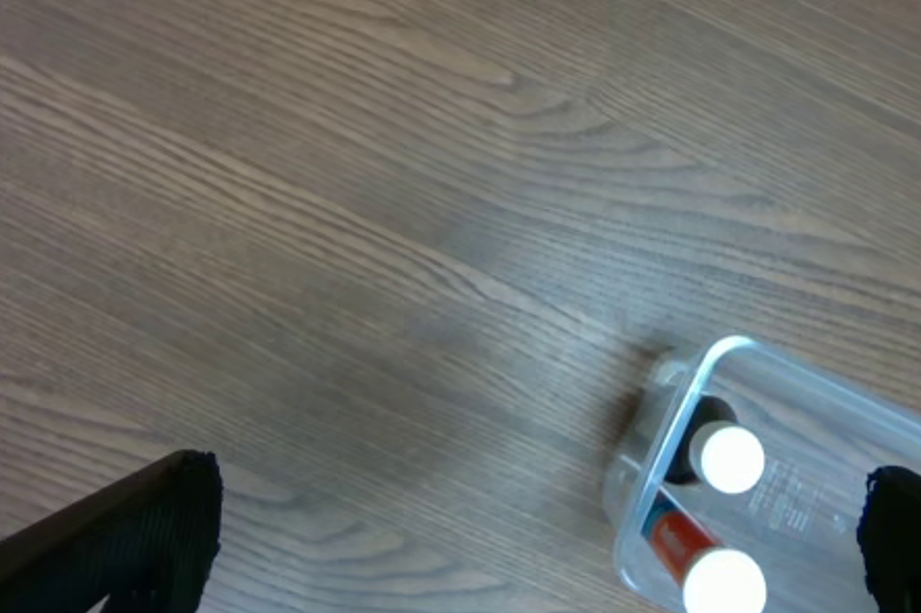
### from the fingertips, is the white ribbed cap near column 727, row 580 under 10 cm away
no

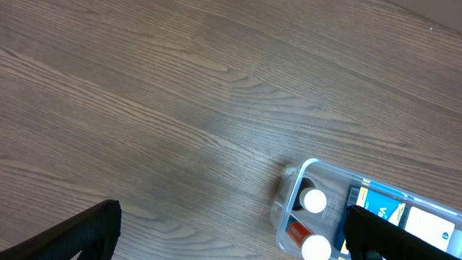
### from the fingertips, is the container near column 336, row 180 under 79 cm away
yes

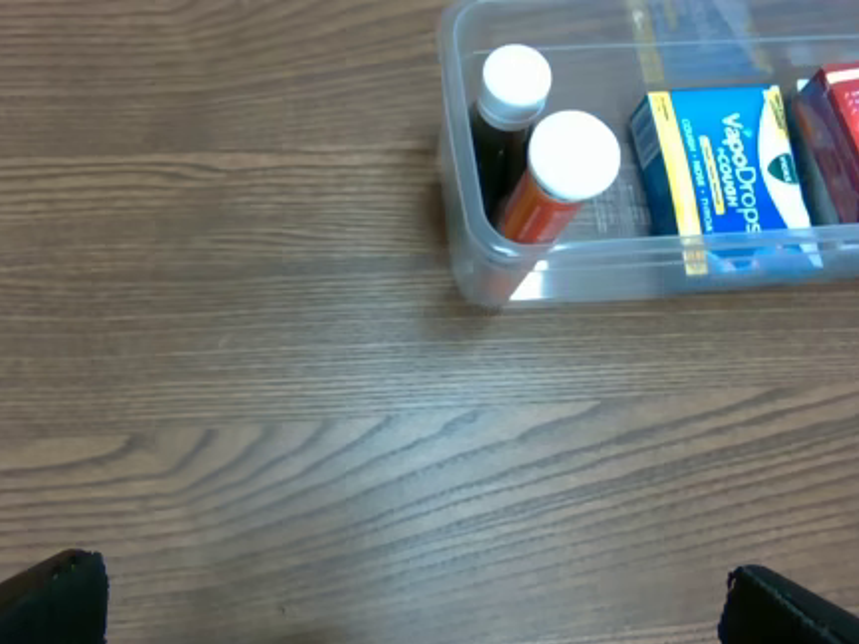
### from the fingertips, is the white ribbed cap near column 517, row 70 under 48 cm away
yes

